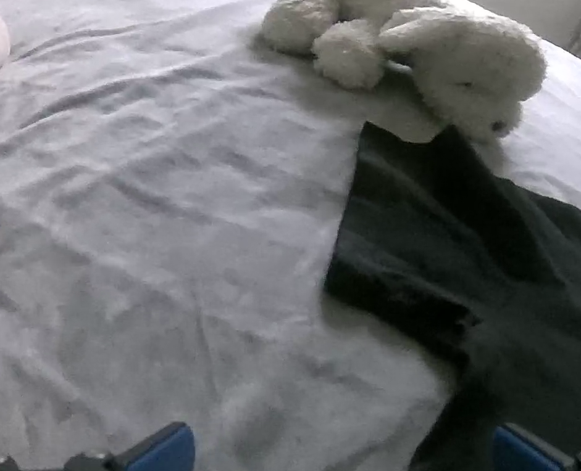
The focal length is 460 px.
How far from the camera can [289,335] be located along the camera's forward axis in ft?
0.643

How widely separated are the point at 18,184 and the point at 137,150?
0.243 ft

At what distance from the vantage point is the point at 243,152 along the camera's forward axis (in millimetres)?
287

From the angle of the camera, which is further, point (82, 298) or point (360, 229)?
point (360, 229)

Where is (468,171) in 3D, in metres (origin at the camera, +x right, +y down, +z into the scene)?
(0.118, -0.046, 0.296)

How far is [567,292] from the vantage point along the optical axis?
26.7cm

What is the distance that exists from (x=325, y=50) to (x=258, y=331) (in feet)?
0.954

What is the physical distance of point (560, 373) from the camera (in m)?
0.214

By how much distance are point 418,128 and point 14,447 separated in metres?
0.361

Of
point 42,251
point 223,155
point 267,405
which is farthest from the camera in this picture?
point 223,155

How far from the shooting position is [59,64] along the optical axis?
0.329m

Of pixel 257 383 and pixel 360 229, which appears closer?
pixel 257 383

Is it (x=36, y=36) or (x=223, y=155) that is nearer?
(x=223, y=155)

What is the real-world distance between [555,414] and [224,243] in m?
0.190

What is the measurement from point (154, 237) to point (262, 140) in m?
0.114

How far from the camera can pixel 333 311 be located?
0.212m

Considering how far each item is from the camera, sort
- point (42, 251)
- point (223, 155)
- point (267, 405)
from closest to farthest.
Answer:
point (267, 405) < point (42, 251) < point (223, 155)

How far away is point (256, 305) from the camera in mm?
204

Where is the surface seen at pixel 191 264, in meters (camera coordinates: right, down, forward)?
(-0.046, 0.012, 0.213)

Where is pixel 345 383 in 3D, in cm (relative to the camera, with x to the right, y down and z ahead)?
(2.2, 6.1, 18.5)

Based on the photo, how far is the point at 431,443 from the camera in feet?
0.558

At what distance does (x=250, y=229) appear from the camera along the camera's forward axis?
23.9 centimetres

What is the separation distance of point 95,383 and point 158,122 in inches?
7.20
